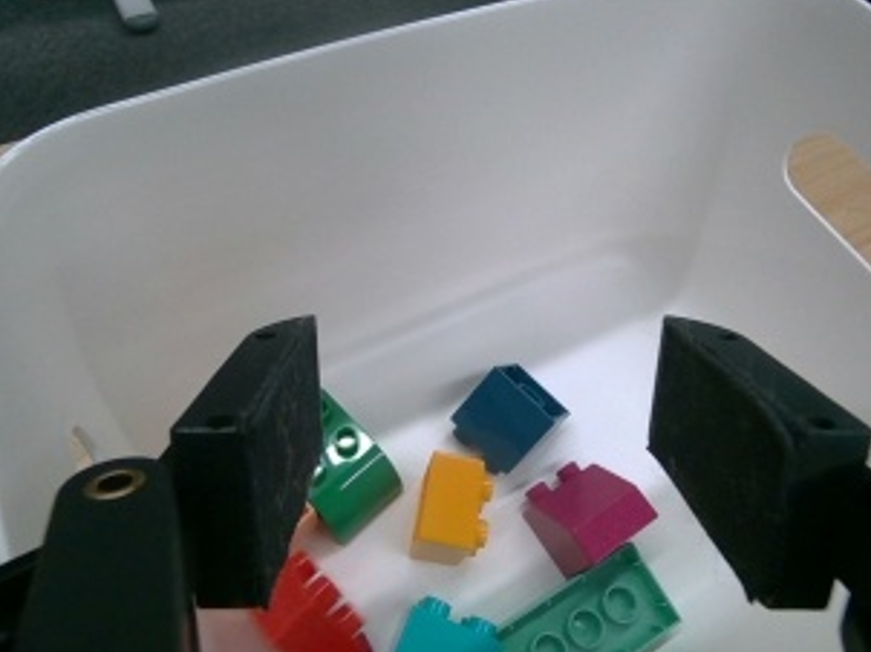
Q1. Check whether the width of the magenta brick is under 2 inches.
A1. yes

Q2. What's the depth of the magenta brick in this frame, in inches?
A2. Close to 8.6 inches.

